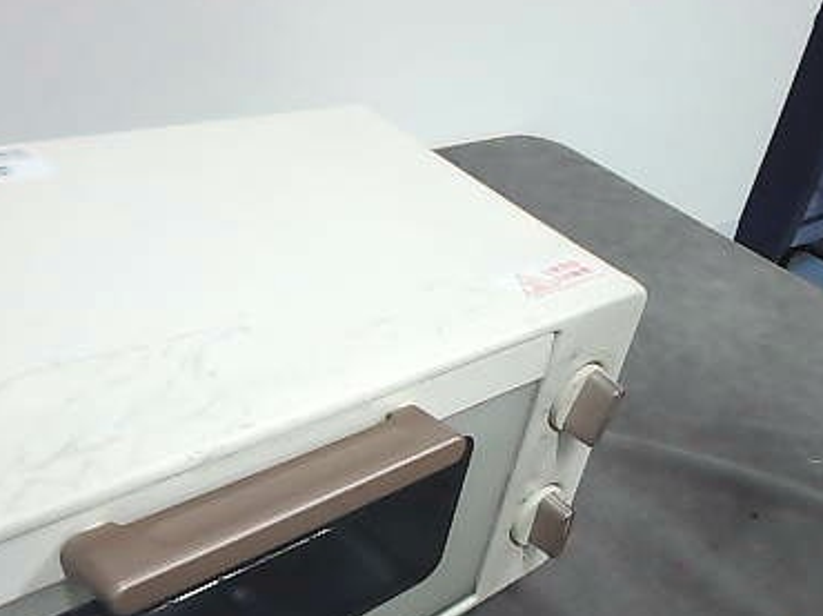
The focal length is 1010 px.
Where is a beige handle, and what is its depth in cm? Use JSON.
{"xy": [139, 563], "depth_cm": 27.7}
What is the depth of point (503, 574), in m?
0.532
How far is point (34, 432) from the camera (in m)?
0.290
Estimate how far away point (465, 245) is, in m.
0.445
